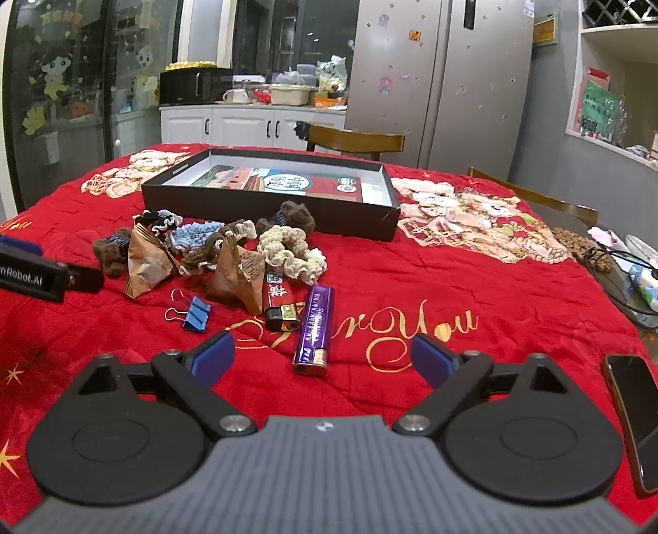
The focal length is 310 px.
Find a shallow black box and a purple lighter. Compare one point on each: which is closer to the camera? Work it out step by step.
Shallow black box: pixel (344, 217), depth ≈ 33.2 cm
Purple lighter: pixel (309, 362), depth ≈ 17.8 cm
Comparison: 17.8 < 33.2
Closer to the camera: purple lighter
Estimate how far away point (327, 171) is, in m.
0.516
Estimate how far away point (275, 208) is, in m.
0.334
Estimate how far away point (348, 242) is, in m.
0.329
